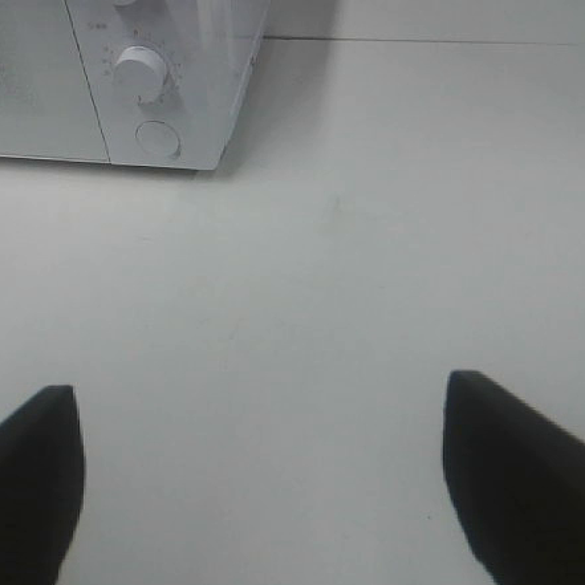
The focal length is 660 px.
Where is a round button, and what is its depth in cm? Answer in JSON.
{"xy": [159, 142], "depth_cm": 52.3}
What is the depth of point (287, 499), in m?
0.365
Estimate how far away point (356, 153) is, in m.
0.578
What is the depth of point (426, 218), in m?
0.521
